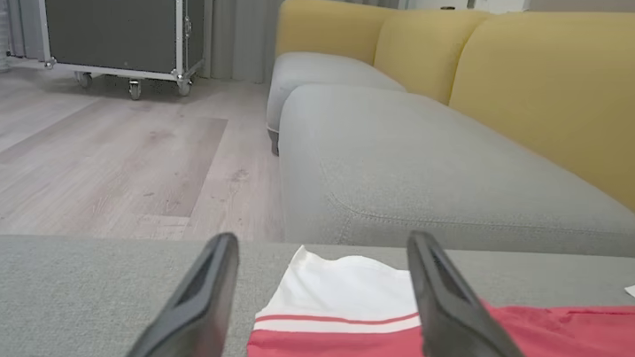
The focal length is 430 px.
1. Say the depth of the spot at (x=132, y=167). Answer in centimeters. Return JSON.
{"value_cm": 153}
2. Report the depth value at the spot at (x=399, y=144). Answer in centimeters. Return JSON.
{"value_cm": 84}
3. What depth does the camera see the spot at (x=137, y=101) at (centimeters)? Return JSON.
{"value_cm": 243}
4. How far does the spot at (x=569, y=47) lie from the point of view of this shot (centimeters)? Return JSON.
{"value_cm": 104}
